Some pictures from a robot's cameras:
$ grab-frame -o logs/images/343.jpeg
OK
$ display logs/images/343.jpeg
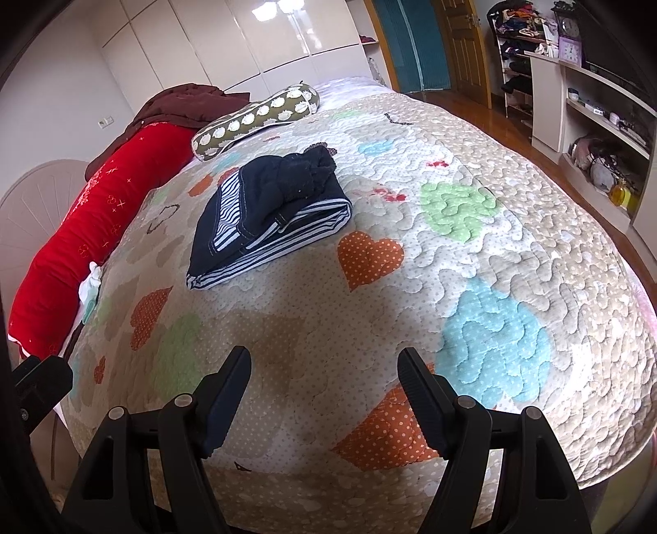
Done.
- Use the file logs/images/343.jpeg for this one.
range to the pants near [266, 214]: 20.9 centimeters.
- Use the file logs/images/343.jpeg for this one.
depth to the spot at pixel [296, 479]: 12.9 centimeters.
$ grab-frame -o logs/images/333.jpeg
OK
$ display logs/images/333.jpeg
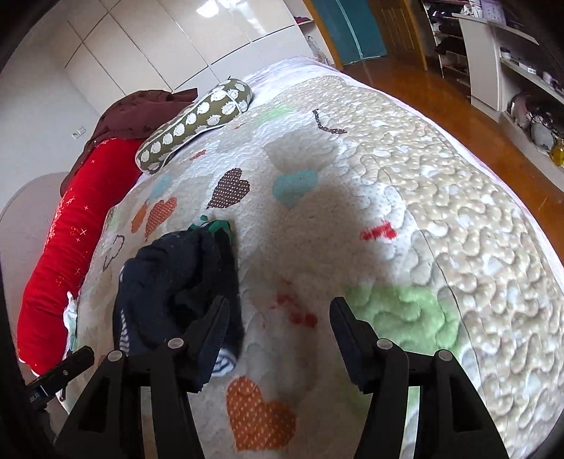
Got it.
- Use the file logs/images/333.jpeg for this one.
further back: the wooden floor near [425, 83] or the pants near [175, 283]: The wooden floor.
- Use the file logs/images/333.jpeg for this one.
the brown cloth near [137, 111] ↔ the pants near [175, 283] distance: 92.0 centimeters.
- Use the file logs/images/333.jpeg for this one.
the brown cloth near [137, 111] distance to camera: 66.7 centimeters.
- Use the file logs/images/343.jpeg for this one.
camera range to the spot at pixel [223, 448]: 15.2 centimeters.
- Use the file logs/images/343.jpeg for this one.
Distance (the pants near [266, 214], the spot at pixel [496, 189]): 23.5 centimeters.
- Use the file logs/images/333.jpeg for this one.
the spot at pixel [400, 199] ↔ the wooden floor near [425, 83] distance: 201.8 centimeters.
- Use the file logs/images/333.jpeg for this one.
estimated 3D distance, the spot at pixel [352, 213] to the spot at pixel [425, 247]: 6.3 centimeters.
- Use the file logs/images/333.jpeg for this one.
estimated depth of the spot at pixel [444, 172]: 14.8 centimeters.
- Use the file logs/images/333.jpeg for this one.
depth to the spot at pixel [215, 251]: 16.6 centimeters.
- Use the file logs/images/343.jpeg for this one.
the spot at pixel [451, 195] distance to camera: 22.0 centimeters.
